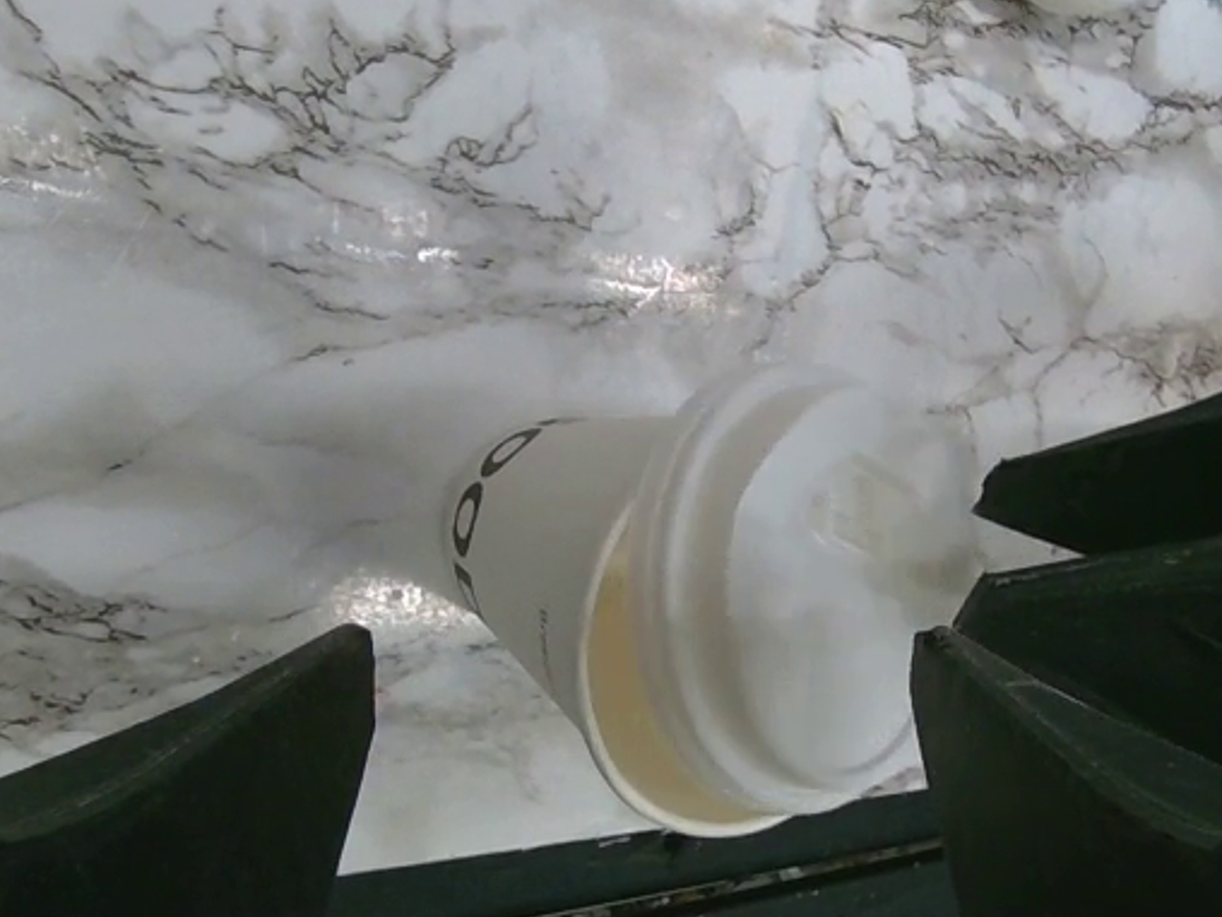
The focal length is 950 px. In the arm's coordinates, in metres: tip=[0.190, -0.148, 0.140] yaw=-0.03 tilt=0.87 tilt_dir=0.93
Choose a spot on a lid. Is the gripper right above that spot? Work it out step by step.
Lid: pixel (785, 542)
Where the gripper would land: (573, 615)
Error right in the image ~ 0.031 m
Error up in the image ~ 0.013 m
Image right, in the arm's axes = (cos(yaw), sin(yaw)) = (cos(-0.03), sin(-0.03)) = (1.000, -0.030)
Image up, in the arm's axes = (-sin(yaw), cos(yaw)) = (0.030, 1.000)
Move = error right * image right + error up * image up = 0.031 * (1.000, -0.030) + 0.013 * (0.030, 1.000) = (0.031, 0.012) m
Goal = tip + move = (0.190, -0.148) + (0.031, 0.012) = (0.221, -0.136) m
Distance to move = sqrt(0.031**2 + 0.012**2) = 0.033 m
Lined up (within 0.02 m)? 0.033 >= 0.02, so no
